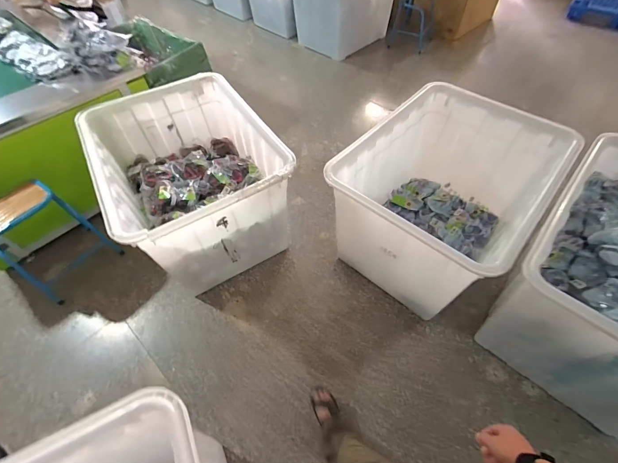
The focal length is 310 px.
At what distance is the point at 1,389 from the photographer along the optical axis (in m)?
1.405

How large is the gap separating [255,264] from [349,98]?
1.718m

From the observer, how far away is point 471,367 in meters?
1.450

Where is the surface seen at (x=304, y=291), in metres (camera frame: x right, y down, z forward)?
(-0.026, 0.326, 1.659)

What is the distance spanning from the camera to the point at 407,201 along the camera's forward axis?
183.4 centimetres

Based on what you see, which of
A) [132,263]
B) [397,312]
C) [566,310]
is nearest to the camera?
[566,310]

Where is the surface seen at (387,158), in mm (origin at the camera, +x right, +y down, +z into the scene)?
(391, -361, 1527)

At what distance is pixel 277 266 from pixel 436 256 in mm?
933

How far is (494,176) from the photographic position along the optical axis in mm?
1561

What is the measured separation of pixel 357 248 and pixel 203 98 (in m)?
1.215

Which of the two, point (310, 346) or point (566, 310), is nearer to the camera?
point (566, 310)

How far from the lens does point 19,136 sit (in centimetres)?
159.1

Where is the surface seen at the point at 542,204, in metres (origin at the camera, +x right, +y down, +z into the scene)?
(0.815, -0.093, 1.060)

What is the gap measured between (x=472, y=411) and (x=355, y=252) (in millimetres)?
903

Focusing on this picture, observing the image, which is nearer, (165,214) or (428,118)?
(165,214)

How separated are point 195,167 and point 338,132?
114.4 cm

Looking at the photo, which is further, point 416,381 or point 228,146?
point 228,146

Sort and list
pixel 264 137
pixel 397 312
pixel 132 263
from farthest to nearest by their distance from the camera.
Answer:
pixel 132 263
pixel 397 312
pixel 264 137

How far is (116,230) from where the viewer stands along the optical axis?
1.108 m

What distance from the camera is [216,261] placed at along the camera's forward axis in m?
1.492

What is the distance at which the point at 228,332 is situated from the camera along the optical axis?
1517 millimetres

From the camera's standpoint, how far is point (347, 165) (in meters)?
1.319

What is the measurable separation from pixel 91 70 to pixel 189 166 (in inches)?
29.39
